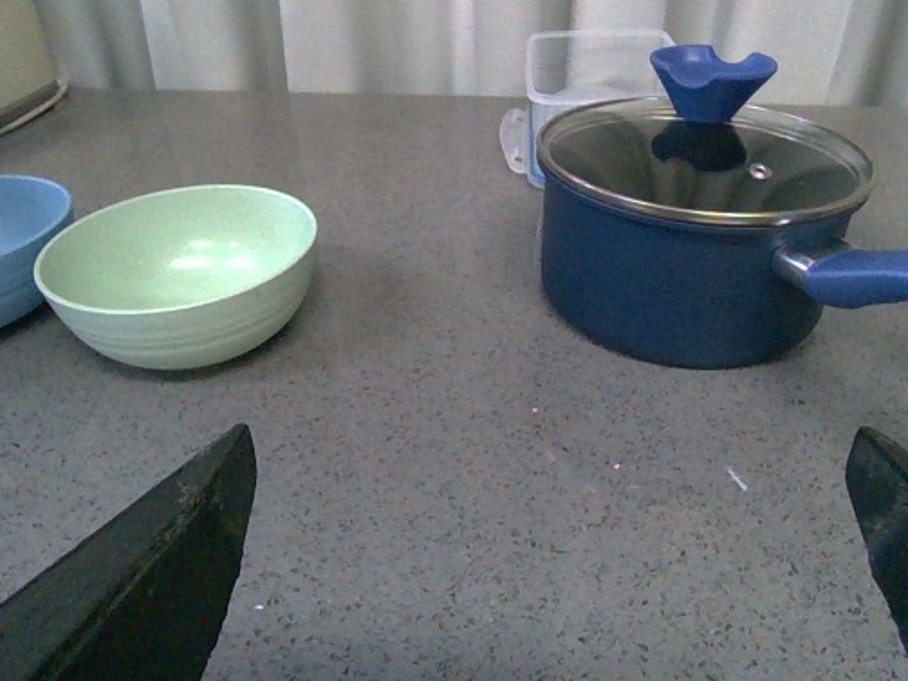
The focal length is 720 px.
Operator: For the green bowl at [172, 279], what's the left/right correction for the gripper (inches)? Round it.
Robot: 7 in left
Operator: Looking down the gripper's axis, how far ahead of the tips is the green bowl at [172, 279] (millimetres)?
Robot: 288 mm
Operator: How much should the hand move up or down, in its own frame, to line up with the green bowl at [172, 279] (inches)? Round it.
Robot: 5 in down
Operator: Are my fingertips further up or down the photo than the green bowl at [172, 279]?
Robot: down
